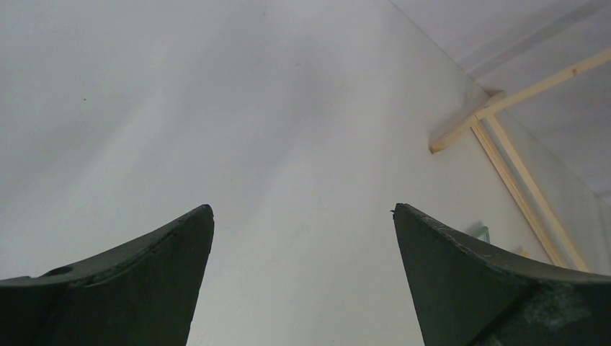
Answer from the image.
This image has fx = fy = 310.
Prompt: Estimate depth: pixel column 277, row 242.
Response: approximately 11.4 in

Prompt: Estimate depth: pixel column 6, row 174.
Response: approximately 8.1 in

Prompt: Estimate depth: pixel column 375, row 96.
Response: approximately 16.8 in

Prompt: Estimate depth: pixel column 183, row 159.
Response: approximately 10.6 in

Prompt: Estimate depth: pixel column 349, row 137.
Response: approximately 14.9 in

Prompt: Estimate depth: pixel column 318, row 127.
Response: approximately 14.1 in

